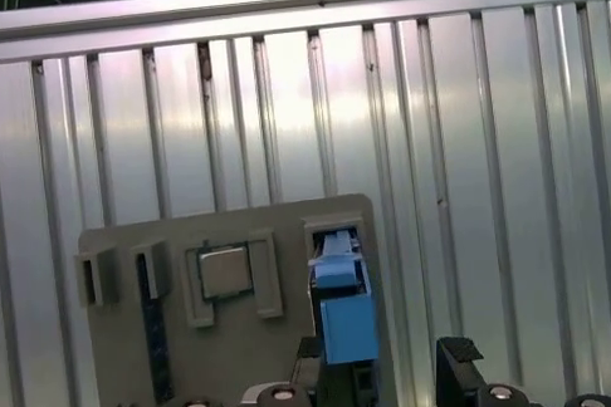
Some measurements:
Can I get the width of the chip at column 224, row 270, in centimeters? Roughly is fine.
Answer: ~3 centimeters
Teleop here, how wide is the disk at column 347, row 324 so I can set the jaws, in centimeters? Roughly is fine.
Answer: ~2 centimeters
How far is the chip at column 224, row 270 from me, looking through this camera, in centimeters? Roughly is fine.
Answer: ~34 centimeters
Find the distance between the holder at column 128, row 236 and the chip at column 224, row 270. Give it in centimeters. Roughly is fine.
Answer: ~7 centimeters
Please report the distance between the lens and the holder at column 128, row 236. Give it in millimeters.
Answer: ~346 millimeters
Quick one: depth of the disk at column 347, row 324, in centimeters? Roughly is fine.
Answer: ~20 centimeters
